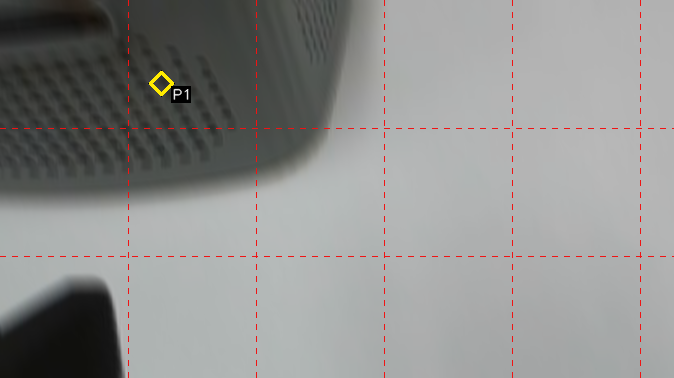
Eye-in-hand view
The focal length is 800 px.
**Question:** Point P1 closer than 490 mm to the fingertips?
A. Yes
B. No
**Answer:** A

